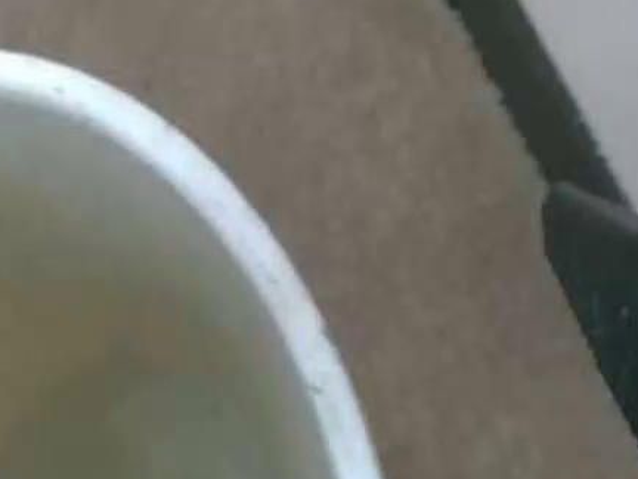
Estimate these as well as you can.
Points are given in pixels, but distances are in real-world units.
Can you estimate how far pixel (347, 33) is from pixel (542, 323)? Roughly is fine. 19 cm
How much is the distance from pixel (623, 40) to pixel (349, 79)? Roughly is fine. 17 cm
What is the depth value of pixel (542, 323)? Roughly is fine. 47 cm
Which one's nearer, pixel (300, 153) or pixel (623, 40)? pixel (623, 40)
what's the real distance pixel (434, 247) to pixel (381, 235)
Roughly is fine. 3 cm
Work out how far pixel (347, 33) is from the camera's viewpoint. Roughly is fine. 50 cm
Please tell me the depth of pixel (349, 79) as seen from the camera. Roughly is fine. 50 cm
